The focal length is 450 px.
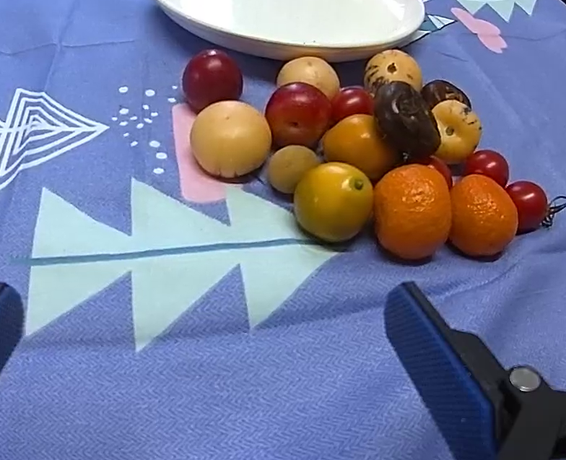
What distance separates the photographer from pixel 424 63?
13.70 inches

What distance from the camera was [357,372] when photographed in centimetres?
18.7

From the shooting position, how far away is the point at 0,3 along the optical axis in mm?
326

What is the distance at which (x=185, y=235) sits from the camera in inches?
8.56

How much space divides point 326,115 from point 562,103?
0.854 ft

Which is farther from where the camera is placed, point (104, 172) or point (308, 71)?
point (308, 71)

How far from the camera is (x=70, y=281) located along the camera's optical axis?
7.57 inches

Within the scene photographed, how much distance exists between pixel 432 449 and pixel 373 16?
14.08 inches

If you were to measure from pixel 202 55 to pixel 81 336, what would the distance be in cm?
18.3

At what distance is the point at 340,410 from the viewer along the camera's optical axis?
17.7 cm

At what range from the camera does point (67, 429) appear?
15.6cm

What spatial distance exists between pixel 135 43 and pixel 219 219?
18.5 cm

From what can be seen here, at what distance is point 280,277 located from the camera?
0.206 metres

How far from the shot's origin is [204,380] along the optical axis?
17.9 cm

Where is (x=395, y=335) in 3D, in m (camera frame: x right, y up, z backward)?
(0.031, -0.029, -0.114)

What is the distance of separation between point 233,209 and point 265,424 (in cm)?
11.2

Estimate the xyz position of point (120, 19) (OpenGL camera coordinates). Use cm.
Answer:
(-13.7, 18.0, -33.2)

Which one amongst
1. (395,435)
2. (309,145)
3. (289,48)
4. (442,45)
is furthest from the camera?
(442,45)

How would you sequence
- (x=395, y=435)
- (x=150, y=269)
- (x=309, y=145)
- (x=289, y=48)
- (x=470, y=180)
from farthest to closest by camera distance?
(x=289, y=48)
(x=309, y=145)
(x=470, y=180)
(x=150, y=269)
(x=395, y=435)

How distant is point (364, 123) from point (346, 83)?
0.088 meters

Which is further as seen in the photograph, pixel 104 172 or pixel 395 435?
pixel 104 172

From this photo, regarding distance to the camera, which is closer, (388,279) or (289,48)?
(388,279)

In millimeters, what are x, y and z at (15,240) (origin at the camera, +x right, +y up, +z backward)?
(-135, -9, -198)
